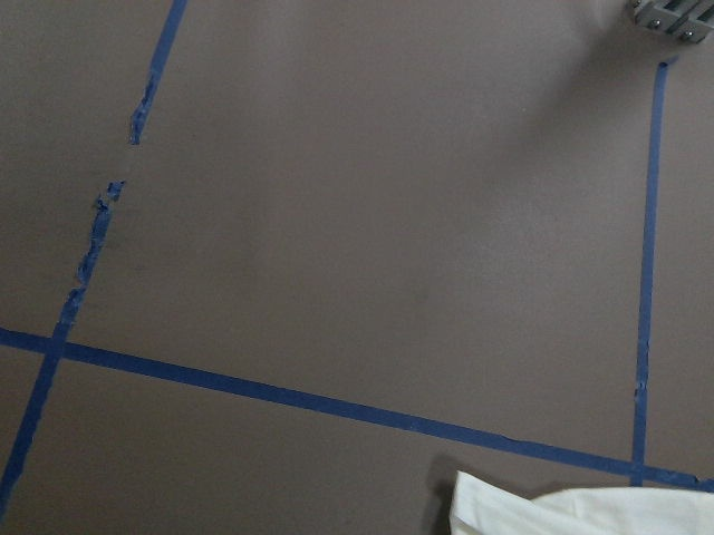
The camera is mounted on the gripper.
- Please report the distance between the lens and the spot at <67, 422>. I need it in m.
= 0.310
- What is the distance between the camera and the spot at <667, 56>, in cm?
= 45.8
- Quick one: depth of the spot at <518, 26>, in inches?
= 17.2
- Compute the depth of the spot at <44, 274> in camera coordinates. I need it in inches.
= 12.9
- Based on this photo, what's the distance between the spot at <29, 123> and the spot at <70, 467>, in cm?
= 22.5
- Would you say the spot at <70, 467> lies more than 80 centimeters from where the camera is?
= no
